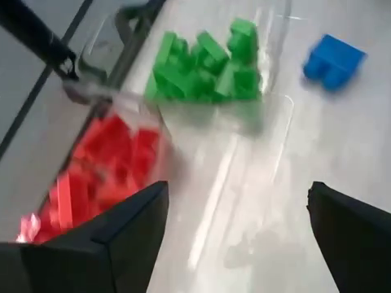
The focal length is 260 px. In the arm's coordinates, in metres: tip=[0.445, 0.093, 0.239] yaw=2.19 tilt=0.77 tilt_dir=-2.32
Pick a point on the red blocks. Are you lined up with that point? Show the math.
Red blocks: pixel (106, 159)
Spot straight below the gripper: (253, 239)
Gap right in the image ≈ -0.190 m
Gap up in the image ≈ 0.106 m
Image right, in the arm's axes = (cos(yaw), sin(yaw)) = (cos(2.19), sin(2.19)) = (-0.580, 0.814)
Image up, in the arm's axes = (-sin(yaw), cos(yaw)) = (-0.814, -0.580)
Move = gap right × image right + gap up × image up = -0.190 × (-0.580, 0.814) + 0.106 × (-0.814, -0.580) = (0.024, -0.216) m
Goal = tip + move = (0.445, 0.093) + (0.024, -0.216) = (0.469, -0.123) m
Distance to move = √(0.024² + (-0.216)²) = 0.217 m
Lined up (within 0.02 m)? 0.217 ≥ 0.02, so no
